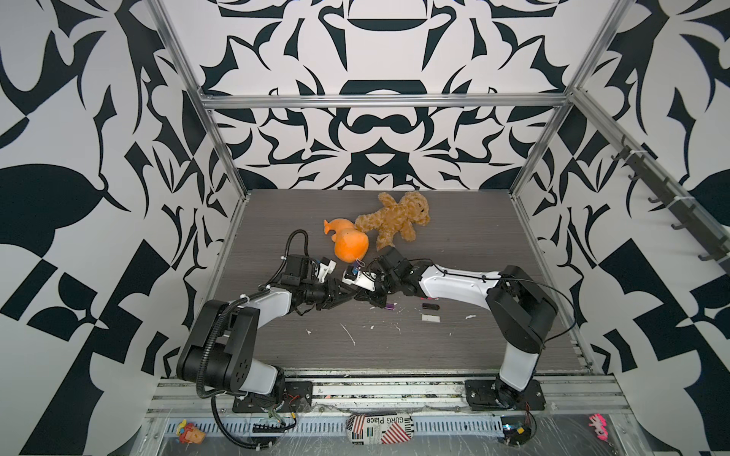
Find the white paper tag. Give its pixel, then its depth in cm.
(437, 319), 88.5 cm
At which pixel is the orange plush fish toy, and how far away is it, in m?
(352, 244), 0.962 m
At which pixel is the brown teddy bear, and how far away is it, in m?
(402, 215), 1.061 m
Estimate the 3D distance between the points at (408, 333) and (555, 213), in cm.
66.7
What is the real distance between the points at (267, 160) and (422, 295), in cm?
81.9
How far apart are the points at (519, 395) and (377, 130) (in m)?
0.88
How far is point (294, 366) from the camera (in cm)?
80.8
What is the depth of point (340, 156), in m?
1.14
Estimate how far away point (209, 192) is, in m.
1.03
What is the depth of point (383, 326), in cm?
87.8
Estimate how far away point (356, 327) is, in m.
0.87
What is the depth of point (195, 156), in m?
0.94
